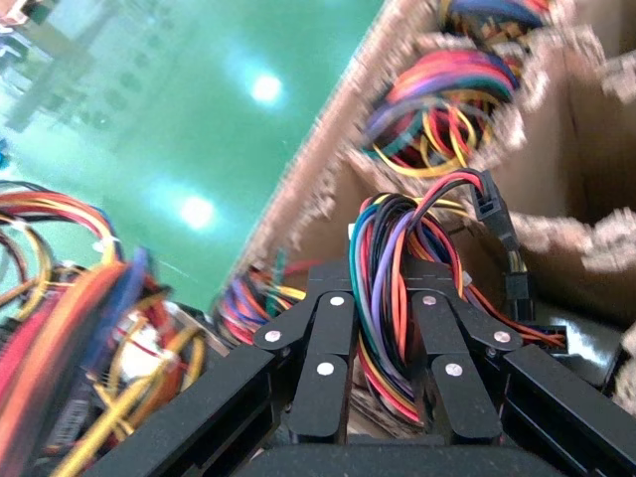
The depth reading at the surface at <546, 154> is 211 mm.
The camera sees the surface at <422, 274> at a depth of 141 mm.
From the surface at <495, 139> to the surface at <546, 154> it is 42 mm.
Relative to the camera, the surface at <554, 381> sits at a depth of 89 mm.
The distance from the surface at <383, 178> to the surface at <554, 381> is 145 mm.
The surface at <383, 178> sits 220 mm from the camera.
